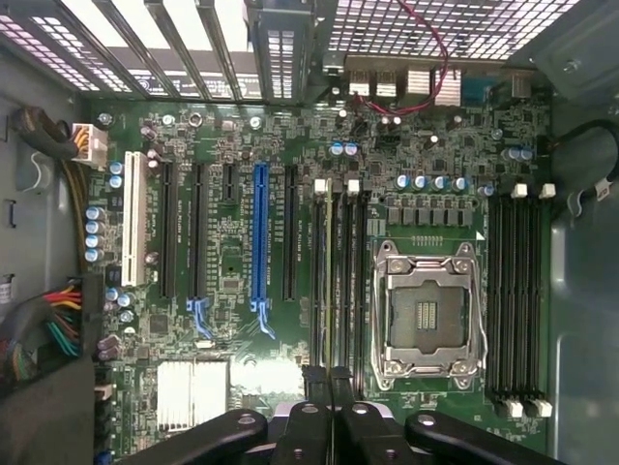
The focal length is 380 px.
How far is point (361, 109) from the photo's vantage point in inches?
10.42

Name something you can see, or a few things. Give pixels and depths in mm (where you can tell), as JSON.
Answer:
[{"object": "ram", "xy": [329, 281]}, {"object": "CPU socket", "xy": [426, 315], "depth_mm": 263}]

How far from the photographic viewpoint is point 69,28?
0.557ft

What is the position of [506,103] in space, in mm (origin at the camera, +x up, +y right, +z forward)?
(92, 136, 259)

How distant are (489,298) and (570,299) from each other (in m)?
0.05

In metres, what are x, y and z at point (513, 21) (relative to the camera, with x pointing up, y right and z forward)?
(0.109, 0.104, 0.191)

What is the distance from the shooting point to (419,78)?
239 mm

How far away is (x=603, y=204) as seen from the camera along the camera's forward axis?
23.2cm

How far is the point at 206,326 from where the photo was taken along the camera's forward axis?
0.844 ft

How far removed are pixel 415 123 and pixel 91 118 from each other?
8.76 inches

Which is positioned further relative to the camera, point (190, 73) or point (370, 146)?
point (370, 146)

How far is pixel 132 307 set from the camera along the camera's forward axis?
0.26 meters

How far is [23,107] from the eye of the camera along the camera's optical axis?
0.20m

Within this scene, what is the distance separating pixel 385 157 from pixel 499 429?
21.0cm

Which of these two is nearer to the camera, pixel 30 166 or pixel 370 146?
pixel 30 166

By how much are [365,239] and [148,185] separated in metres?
0.15

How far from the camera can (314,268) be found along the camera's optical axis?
10.28 inches

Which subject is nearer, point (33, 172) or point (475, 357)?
point (33, 172)
